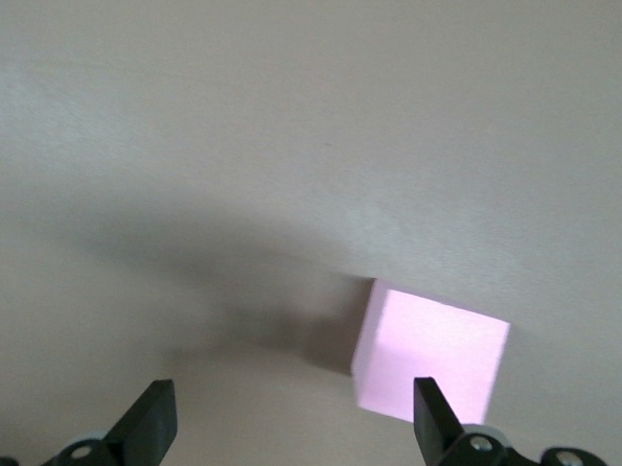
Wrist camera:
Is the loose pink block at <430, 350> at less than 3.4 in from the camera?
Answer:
Nope
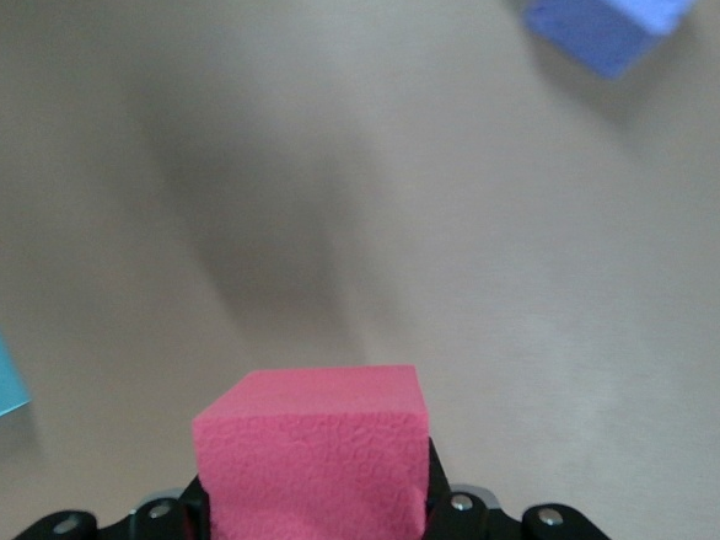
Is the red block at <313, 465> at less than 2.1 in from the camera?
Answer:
Nope
